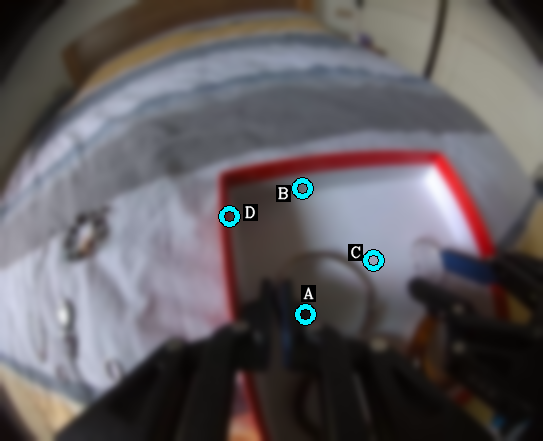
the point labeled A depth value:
9.0 cm
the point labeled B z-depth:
16.4 cm
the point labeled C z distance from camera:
14.4 cm
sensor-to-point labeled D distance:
13.9 cm
